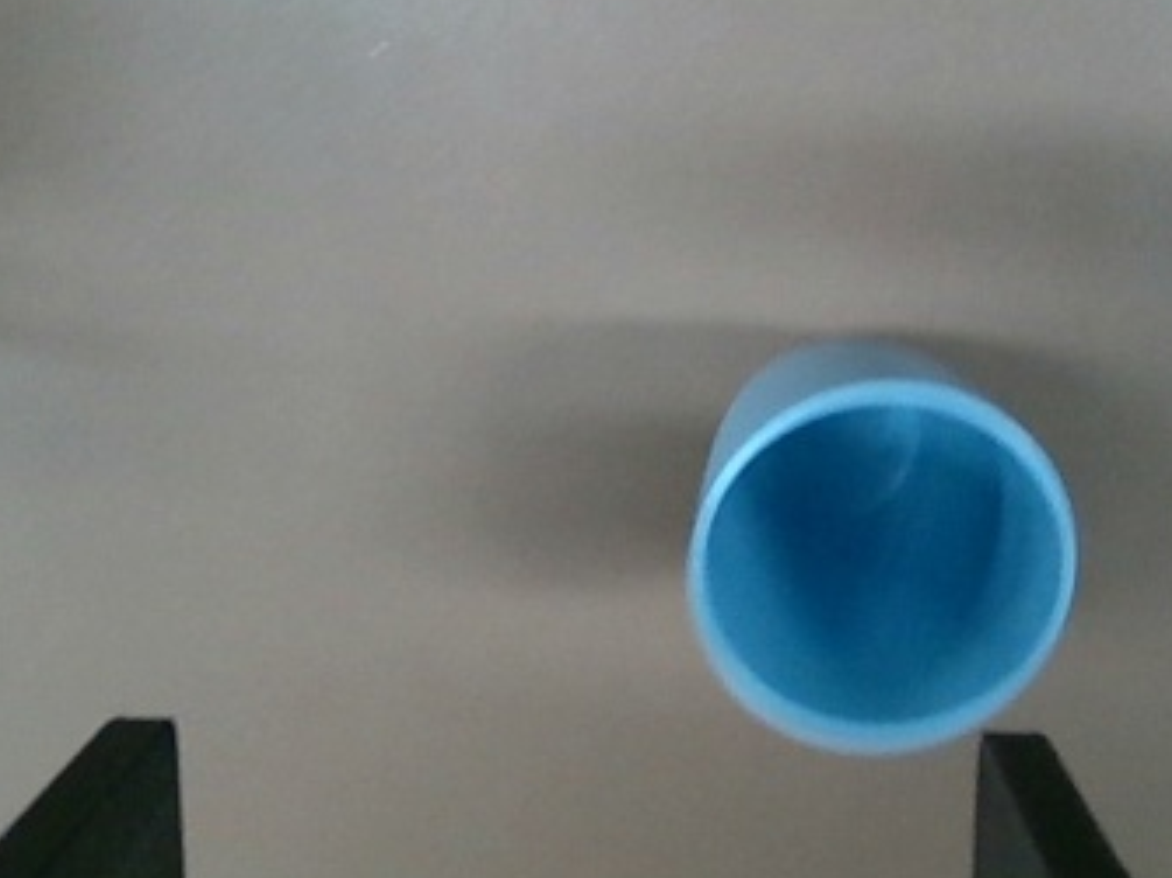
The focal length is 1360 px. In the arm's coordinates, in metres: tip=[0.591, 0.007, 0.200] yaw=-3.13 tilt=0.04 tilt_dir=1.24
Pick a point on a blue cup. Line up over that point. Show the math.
Blue cup: pixel (883, 533)
Where the gripper would land: (639, 419)
Error right in the image: about 0.068 m
Error up in the image: about -0.031 m
Image right, in the arm's axes = (cos(yaw), sin(yaw)) = (cos(-3.13), sin(-3.13)) = (-1.000, -0.012)
Image up, in the arm's axes = (-sin(yaw), cos(yaw)) = (0.012, -1.000)
Move = error right * image right + error up * image up = 0.068 * (-1.000, -0.012) + (-0.031) * (0.012, -1.000) = (-0.068, 0.030) m
Goal = tip + move = (0.591, 0.007) + (-0.068, 0.030) = (0.523, 0.037) m
Distance to move = sqrt((-0.068)^2 + 0.030^2) = 0.074 m
Lined up already (within 0.02 m)? 0.074 >= 0.02, so no
